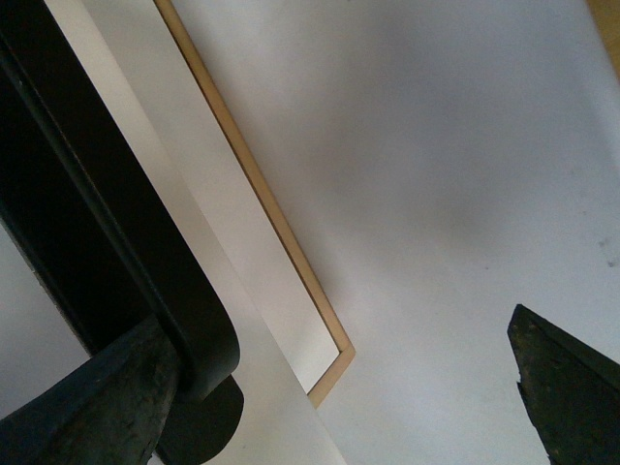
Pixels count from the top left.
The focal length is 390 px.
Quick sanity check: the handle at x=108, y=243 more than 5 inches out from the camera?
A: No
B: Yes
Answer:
A
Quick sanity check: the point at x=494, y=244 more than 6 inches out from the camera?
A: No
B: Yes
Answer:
B
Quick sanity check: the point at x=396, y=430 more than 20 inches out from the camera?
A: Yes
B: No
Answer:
B
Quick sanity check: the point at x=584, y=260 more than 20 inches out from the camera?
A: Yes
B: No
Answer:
B
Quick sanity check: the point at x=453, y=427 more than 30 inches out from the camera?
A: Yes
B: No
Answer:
B
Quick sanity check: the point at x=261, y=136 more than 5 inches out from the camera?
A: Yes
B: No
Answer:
A
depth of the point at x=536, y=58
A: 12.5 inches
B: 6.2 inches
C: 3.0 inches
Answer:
B
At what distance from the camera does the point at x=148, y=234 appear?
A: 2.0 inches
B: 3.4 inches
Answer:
B
